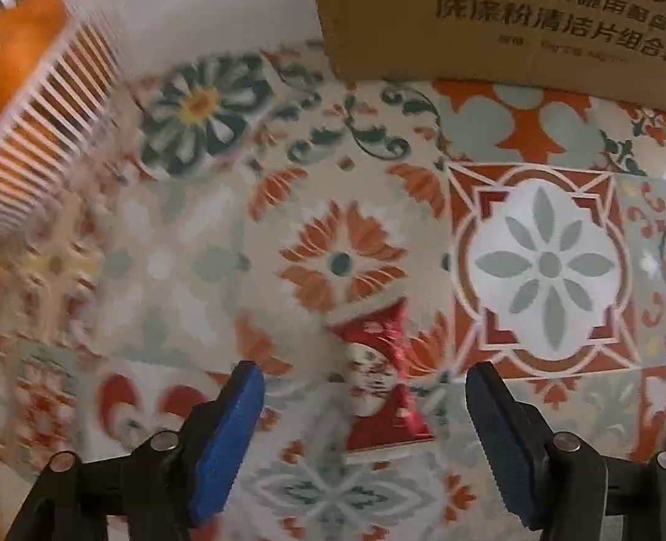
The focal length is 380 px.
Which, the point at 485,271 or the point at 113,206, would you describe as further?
the point at 113,206

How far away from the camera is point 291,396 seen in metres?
0.15

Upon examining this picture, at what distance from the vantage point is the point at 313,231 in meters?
0.17

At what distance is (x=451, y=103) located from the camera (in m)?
0.18

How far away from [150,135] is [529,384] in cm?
24.6

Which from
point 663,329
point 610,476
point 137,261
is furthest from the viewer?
point 137,261

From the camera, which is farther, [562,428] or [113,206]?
[113,206]

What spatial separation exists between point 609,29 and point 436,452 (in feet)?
0.67

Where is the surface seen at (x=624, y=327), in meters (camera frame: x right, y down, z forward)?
(0.131, 0.026, 0.133)

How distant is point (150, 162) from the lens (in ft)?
0.66

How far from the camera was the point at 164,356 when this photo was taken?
0.551 feet

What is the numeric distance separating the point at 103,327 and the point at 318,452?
132 millimetres

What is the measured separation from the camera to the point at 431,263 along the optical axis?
6.17 inches

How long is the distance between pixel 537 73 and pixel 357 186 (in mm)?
114

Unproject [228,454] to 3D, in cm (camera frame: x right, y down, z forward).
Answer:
(-2.6, 4.5, 8.3)

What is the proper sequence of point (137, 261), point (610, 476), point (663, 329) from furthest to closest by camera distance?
point (137, 261) > point (663, 329) > point (610, 476)

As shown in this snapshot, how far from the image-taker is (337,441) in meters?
0.14

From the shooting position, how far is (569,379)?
0.13 m

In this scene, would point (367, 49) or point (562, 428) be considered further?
point (367, 49)

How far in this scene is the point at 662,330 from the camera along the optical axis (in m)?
0.13

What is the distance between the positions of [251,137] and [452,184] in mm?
107

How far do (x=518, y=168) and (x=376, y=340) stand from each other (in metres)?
0.11

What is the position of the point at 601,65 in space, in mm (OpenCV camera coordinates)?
(134, -106, 136)
